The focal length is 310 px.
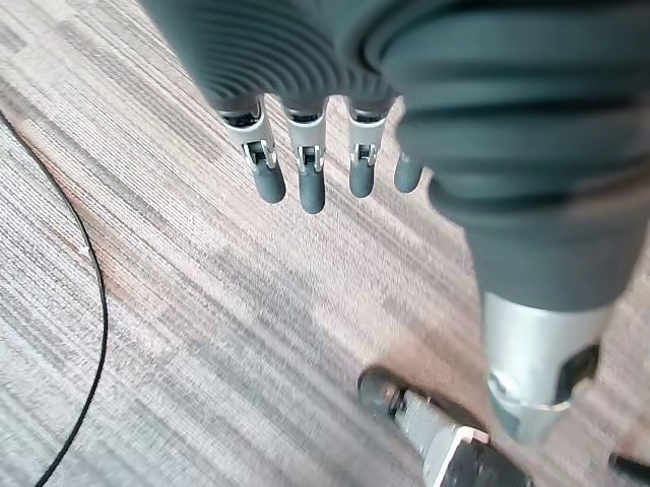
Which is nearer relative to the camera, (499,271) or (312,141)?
(499,271)

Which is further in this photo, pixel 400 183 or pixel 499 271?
pixel 400 183

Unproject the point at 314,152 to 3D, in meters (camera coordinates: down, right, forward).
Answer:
(-0.046, -0.009, 0.142)

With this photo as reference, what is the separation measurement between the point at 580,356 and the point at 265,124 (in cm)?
11.7

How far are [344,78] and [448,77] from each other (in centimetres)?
3.6

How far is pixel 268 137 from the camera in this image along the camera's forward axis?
0.127m

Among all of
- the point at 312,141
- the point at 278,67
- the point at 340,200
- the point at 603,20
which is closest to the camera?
the point at 603,20

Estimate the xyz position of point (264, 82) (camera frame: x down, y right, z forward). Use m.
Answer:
(-0.043, -0.018, 0.078)

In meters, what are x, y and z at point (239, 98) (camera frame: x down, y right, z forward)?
(-0.043, -0.027, 0.086)

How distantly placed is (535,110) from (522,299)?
31 millimetres

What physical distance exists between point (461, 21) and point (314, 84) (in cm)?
4.4

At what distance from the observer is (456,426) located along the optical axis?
0.944ft

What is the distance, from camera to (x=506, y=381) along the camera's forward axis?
6.5 cm

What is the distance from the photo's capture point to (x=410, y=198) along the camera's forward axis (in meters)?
0.488

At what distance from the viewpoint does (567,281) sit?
4.8cm

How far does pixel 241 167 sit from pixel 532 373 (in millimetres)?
473

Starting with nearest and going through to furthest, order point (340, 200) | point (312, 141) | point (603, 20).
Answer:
point (603, 20), point (312, 141), point (340, 200)

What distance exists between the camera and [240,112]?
9.7 cm

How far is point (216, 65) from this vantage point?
0.070 m

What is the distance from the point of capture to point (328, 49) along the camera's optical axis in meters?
0.061

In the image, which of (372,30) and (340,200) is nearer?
(372,30)

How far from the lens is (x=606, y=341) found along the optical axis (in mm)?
470
